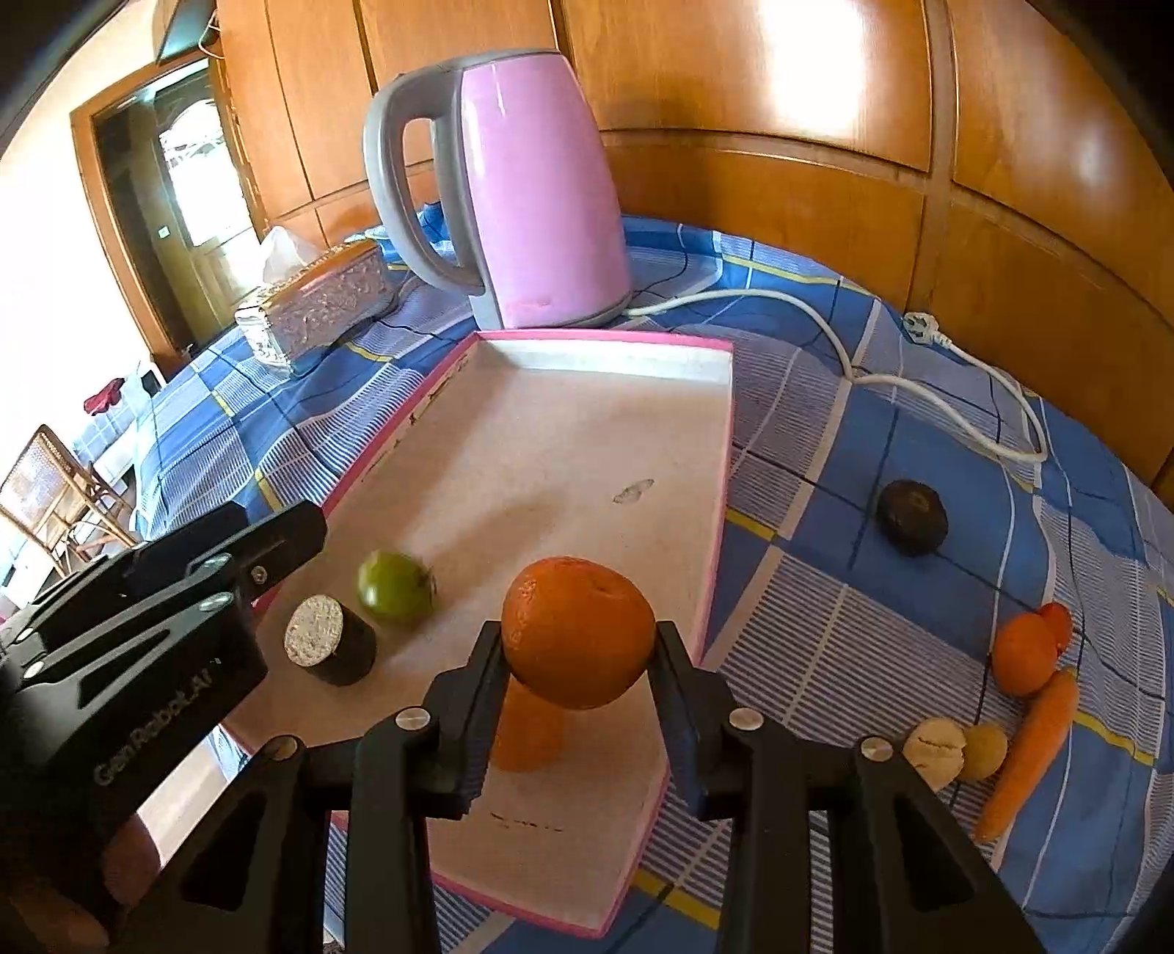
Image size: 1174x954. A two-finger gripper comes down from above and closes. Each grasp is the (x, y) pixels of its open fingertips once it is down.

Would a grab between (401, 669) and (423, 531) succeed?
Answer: Yes

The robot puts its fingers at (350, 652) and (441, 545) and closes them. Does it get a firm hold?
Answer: No

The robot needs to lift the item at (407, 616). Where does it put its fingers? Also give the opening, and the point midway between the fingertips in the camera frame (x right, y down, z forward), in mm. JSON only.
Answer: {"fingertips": [[341, 578], [470, 612]], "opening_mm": 74, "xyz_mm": [-81, 37, 193]}

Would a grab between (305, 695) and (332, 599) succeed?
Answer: Yes

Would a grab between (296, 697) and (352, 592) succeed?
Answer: Yes

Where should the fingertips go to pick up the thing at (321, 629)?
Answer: [[332, 720], [343, 581]]

